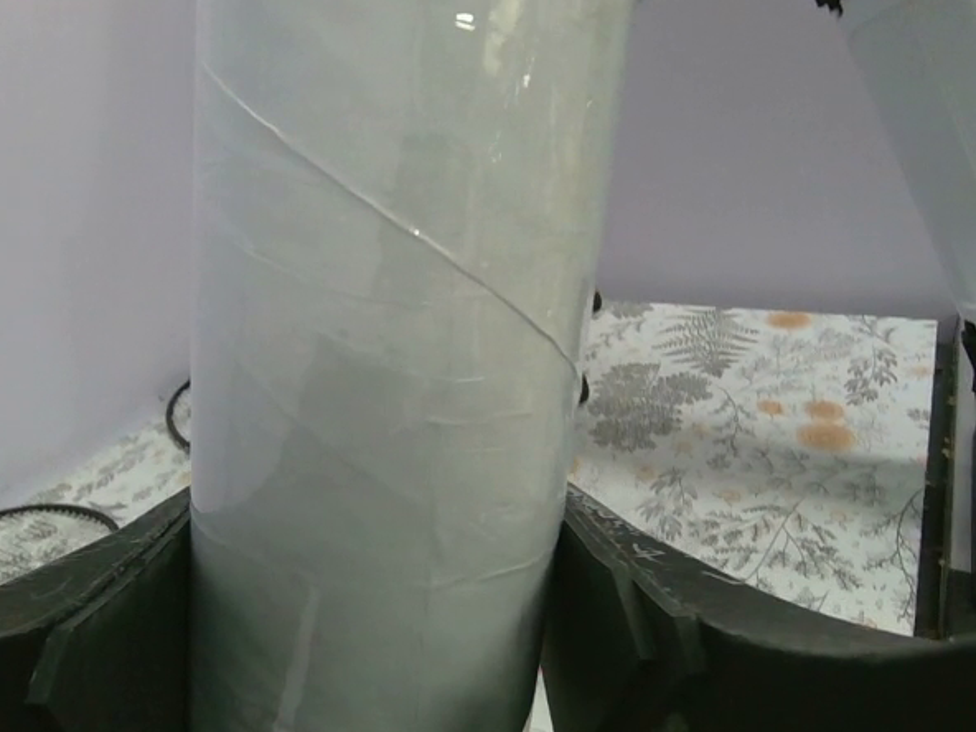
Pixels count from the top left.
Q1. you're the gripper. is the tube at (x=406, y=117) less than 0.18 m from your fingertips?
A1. yes

